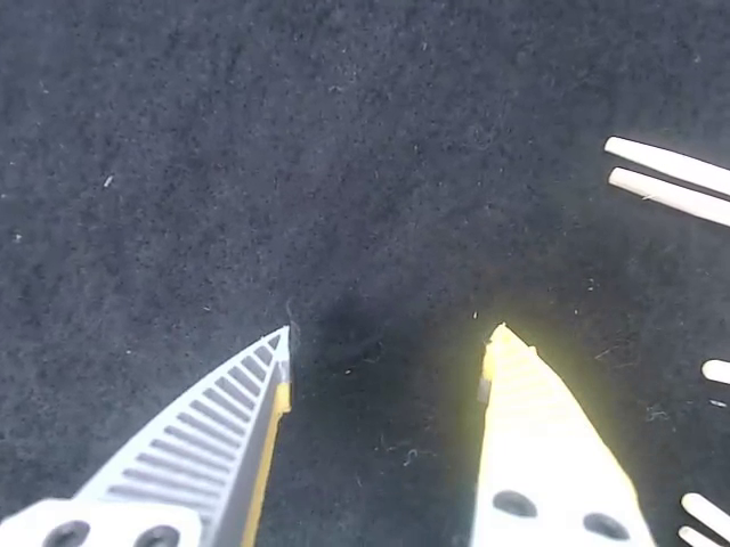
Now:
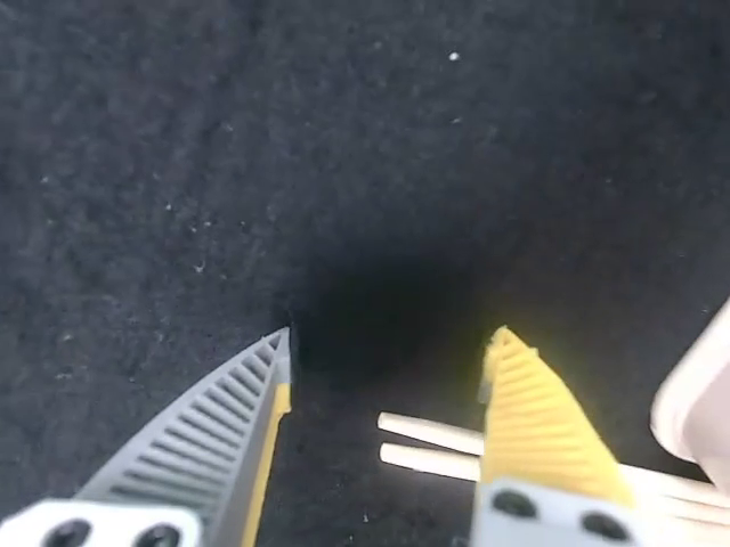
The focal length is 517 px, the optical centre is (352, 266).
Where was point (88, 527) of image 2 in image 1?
on the gripper
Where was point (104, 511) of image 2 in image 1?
on the gripper
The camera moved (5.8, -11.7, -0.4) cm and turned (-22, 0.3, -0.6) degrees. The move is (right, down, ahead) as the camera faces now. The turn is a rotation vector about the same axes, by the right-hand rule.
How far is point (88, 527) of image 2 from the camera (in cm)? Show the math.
Match in image 1: it moves with the camera, so can't triangulate
Depth ≈ 7.0 cm
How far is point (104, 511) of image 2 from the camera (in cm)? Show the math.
Match in image 1: it moves with the camera, so can't triangulate
Depth ≈ 7.1 cm
